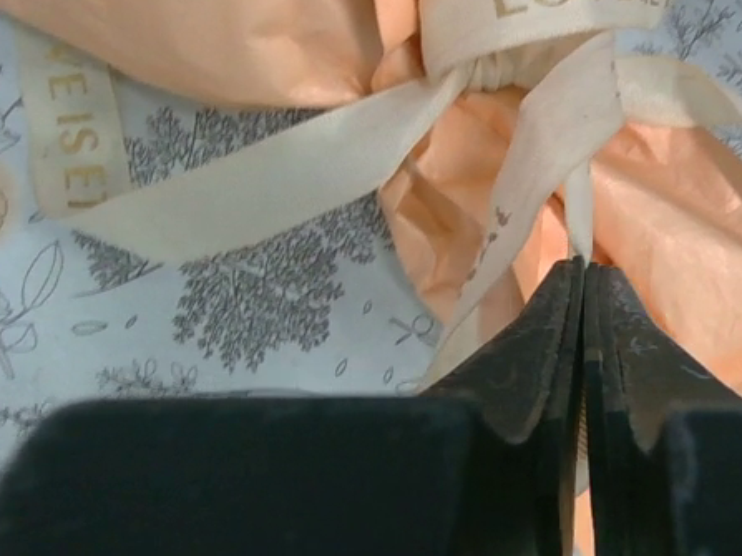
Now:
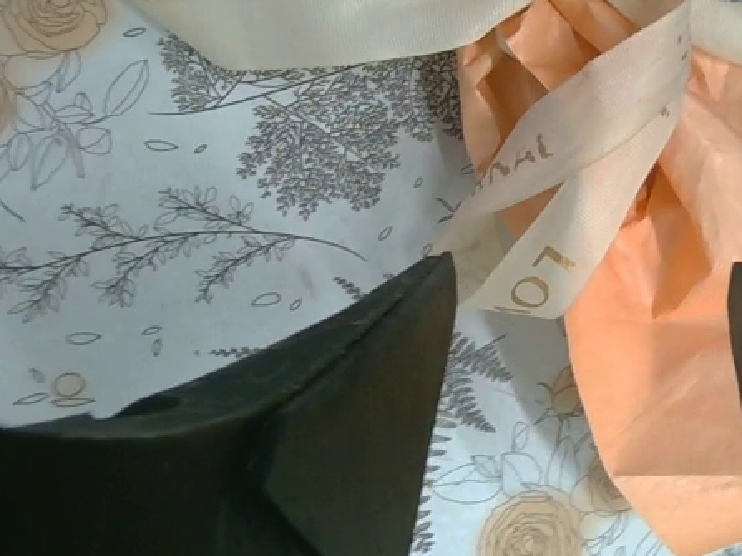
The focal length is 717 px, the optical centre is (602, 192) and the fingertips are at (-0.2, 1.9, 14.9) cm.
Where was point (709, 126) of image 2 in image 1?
[652, 210]
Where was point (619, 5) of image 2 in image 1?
[533, 86]
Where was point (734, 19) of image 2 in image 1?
[654, 81]
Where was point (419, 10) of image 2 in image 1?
[322, 161]
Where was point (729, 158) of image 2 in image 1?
[680, 238]
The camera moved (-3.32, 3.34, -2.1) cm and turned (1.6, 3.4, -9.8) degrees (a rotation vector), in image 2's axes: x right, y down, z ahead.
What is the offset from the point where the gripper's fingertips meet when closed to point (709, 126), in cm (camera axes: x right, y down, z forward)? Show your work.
In image 1: (652, 210)
Lens distortion: small
Without the rotation = (652, 210) rotated by (-1.6, -3.4, 9.8) degrees = (604, 235)
Parallax in y = 235 - 126 = 109 px
Pixels from centre = 235 - 192 = 43 px
Depth = (focal length * move down - pixels from centre * move ahead) / parallax = (717 * 3.34 - 43 * (-2.1)) / 109 = (2394.78 - (-90.3)) / 109 = 2485.08 / 109 = 22.8 cm
Right of the camera = (x - centre x) * depth / focal length = (709 - 602) * 22.8 / 717 = 3.4 cm
Down from the camera = (y - centre y) * depth / focal length = (126 - 192) * 22.8 / 717 = -2.1 cm
From the fingertips = (right, down, depth) - fingertips = (3.4, -2.1, 22.8) - (-0.2, 1.9, 14.9) = (3.6, -4.0, 7.9) cm
Would the fingertips close on that exact spot? no
